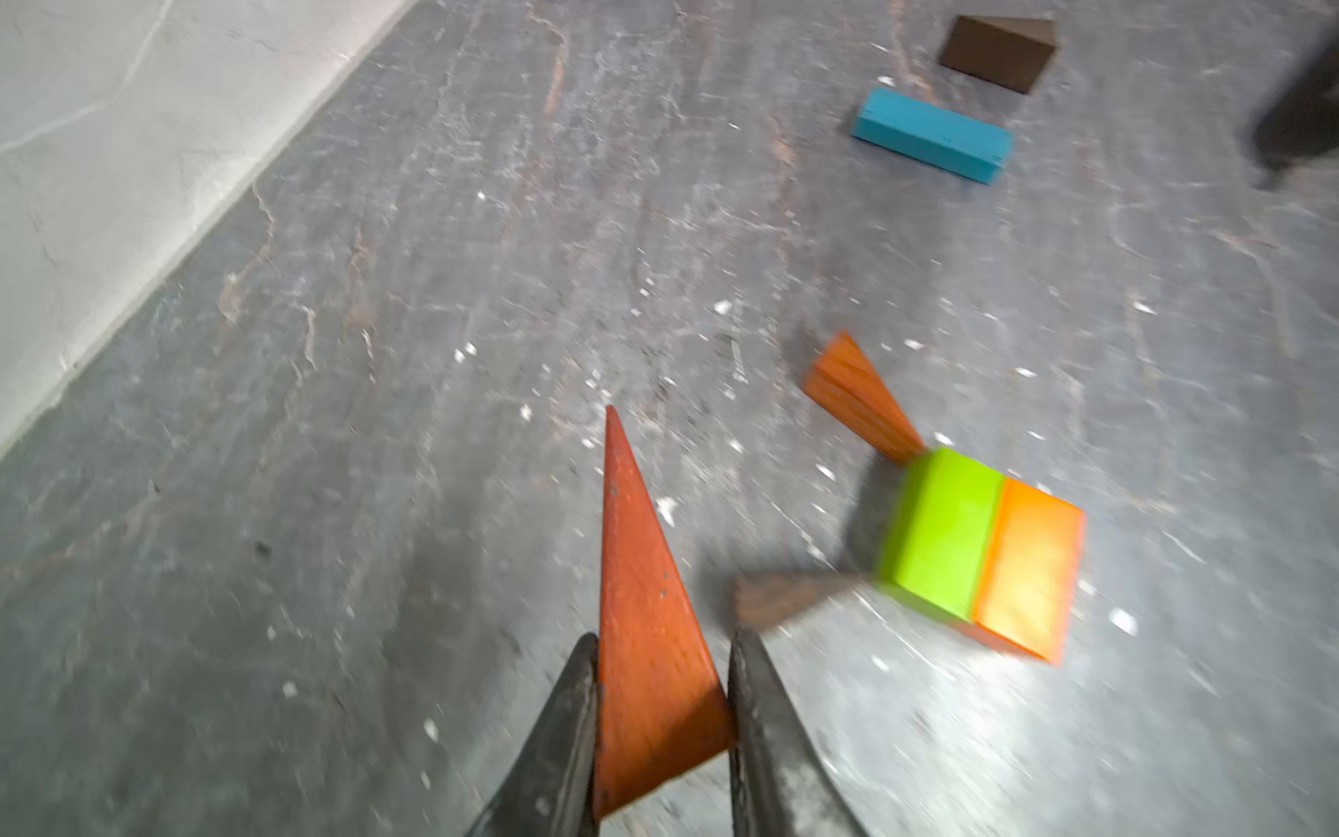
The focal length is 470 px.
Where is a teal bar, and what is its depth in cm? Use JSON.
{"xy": [932, 137], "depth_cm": 28.6}
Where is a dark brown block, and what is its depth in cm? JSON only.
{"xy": [1001, 53], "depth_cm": 30.5}
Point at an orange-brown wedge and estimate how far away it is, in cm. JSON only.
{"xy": [646, 602], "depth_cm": 8.1}
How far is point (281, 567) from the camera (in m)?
0.226
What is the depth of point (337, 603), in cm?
21.9
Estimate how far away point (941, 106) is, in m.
0.316
